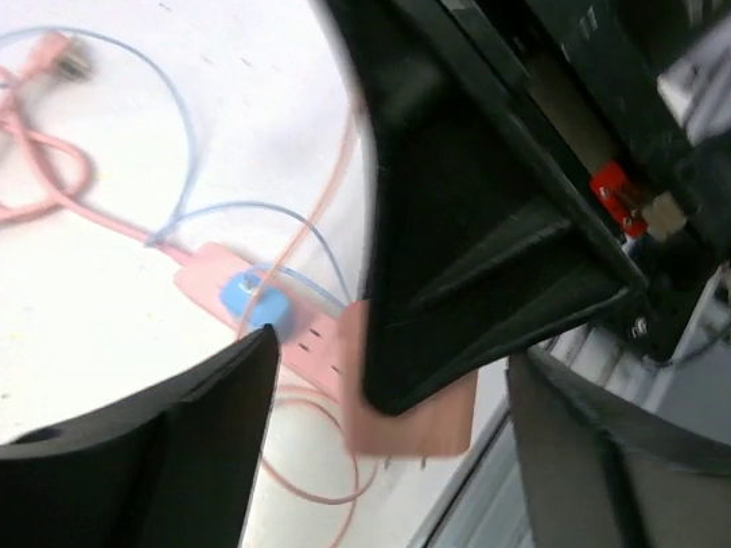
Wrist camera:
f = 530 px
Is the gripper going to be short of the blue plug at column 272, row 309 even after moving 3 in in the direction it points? yep
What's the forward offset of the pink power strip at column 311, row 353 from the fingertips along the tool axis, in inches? Close to 4.4 in.
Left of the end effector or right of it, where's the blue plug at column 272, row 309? Left, judging by the image.
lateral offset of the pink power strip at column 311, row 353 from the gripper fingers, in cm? Something like 6.5 cm left.
